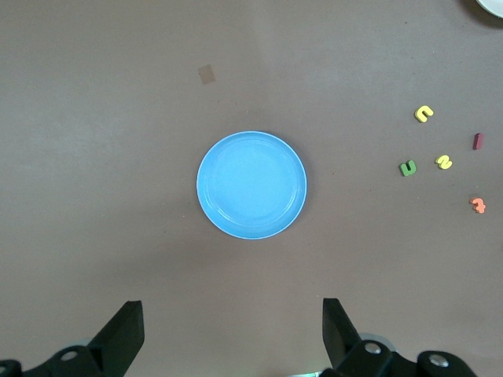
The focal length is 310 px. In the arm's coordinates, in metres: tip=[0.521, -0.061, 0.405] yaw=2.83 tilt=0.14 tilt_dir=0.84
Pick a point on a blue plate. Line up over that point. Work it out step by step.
Blue plate: at (252, 181)
Spot straight below the gripper: (261, 177)
Gap right in the picture ≈ -0.016 m
Gap up in the picture ≈ -0.007 m
Picture right, in the arm's axes = (cos(yaw), sin(yaw)) = (cos(2.83), sin(2.83)) = (-0.952, 0.307)
Picture up, in the arm's axes = (-sin(yaw), cos(yaw)) = (-0.307, -0.952)
Move = gap right · picture right + gap up · picture up = -0.016 · (-0.952, 0.307) + (-0.007) · (-0.307, -0.952) = (0.017, 0.002) m
Goal = tip + move = (0.521, -0.061) + (0.017, 0.002) = (0.538, -0.059) m
Distance to move = √(0.017² + 0.002²) = 0.017 m
Lined up before the move (within 0.02 m)? 0.017 < 0.02, so yes
